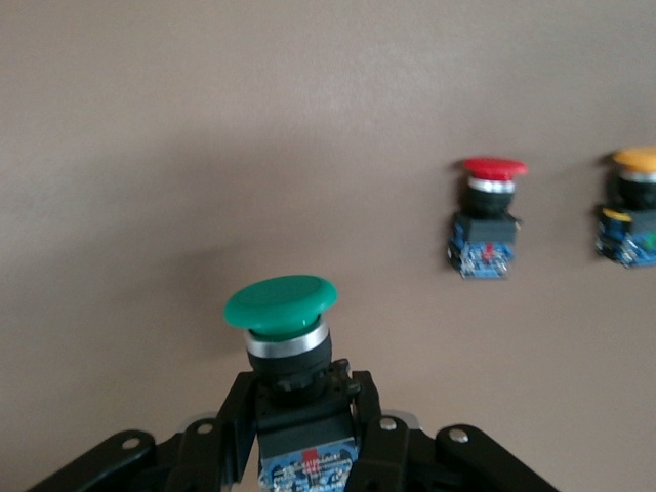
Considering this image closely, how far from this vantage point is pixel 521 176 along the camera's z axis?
27.0cm

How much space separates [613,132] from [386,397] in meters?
0.250

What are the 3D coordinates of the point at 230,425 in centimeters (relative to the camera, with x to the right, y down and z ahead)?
(-3.1, 5.5, 12.2)

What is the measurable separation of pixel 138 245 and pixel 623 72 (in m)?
0.337

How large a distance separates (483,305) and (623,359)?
5.36 inches

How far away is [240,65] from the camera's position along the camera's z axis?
0.236 m

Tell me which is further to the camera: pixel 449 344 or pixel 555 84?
pixel 449 344

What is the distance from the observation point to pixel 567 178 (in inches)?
10.73

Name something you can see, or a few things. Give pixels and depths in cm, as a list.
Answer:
- red button (491, 217): 25.4 cm
- green button (282, 305): 12.7 cm

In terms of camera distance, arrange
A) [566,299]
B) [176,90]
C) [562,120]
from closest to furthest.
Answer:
[176,90] < [562,120] < [566,299]

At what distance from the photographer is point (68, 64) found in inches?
8.99

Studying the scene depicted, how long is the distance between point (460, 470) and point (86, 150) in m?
0.261

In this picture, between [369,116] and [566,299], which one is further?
[566,299]

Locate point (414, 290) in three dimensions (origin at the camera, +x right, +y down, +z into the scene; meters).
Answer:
(0.061, 0.031, 0.289)

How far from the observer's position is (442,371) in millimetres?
311

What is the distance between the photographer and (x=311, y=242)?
271 millimetres

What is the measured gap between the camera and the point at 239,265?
0.895 ft

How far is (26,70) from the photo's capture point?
22.8 cm
